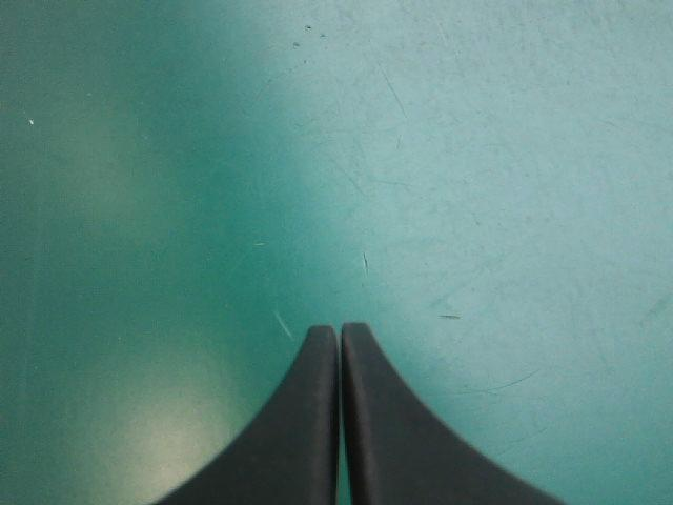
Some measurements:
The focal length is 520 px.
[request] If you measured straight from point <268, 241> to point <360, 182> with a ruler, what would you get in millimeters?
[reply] 60
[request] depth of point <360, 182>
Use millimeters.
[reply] 285
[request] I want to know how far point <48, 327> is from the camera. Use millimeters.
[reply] 282
